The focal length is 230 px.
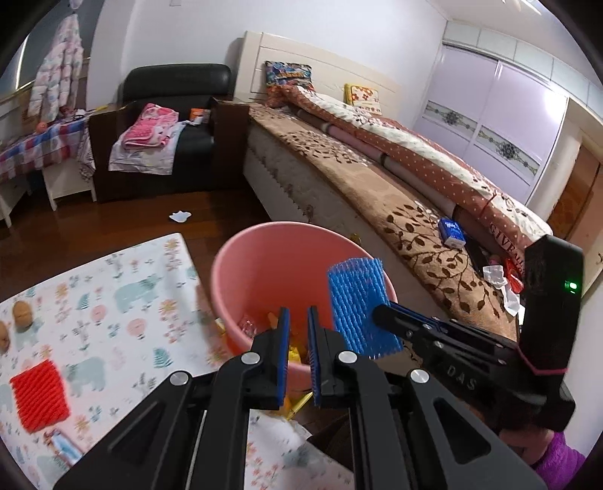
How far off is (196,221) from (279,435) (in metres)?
1.09

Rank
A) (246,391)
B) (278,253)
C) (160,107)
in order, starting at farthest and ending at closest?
(160,107) > (278,253) > (246,391)

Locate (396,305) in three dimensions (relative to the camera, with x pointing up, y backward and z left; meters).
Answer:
(-0.040, -0.174, -0.079)

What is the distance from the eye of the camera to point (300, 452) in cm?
14.5

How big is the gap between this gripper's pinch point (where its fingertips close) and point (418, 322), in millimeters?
89

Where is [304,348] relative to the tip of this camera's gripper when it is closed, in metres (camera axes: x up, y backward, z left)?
(-0.140, -0.283, -0.010)

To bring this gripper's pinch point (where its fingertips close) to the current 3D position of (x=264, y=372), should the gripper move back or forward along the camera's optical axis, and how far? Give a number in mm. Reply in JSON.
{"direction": "back", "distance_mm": 54}

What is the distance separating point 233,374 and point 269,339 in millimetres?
28

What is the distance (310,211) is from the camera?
0.76 metres

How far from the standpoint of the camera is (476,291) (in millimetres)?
356

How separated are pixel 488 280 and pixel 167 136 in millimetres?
1388

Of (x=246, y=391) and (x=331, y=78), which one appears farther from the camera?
(x=331, y=78)

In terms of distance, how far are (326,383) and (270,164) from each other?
1.03 m

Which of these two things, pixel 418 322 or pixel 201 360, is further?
pixel 201 360

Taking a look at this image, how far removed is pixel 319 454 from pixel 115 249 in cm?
111.3

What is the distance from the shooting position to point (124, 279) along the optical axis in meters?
0.23

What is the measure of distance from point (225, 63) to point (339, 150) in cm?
139.4

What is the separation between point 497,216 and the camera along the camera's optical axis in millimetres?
408

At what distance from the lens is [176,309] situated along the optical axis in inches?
8.85

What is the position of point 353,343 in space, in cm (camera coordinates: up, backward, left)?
(-7.1, -17.7, -4.4)

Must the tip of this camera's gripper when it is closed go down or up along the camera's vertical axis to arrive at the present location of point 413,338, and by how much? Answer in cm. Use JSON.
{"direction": "down", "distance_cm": 1.9}

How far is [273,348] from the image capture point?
0.09 meters

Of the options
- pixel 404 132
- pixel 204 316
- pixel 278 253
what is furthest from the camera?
pixel 404 132

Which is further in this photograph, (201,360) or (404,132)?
(404,132)

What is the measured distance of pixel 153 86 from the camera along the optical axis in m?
1.01

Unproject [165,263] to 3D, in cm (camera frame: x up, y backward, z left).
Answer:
(-0.9, -26.1, 17.0)

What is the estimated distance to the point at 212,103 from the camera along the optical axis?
112.2cm
